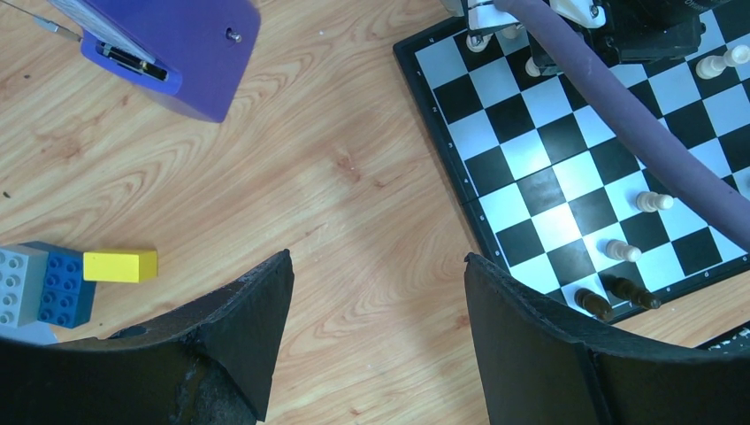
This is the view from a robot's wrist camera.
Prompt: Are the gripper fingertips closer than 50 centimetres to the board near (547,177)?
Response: yes

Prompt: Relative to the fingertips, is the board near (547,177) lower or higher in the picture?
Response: higher

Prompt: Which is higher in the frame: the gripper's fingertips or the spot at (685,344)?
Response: the gripper's fingertips

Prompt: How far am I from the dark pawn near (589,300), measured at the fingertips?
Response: approx. 22.3 centimetres

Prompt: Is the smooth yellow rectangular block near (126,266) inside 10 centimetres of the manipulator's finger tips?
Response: no

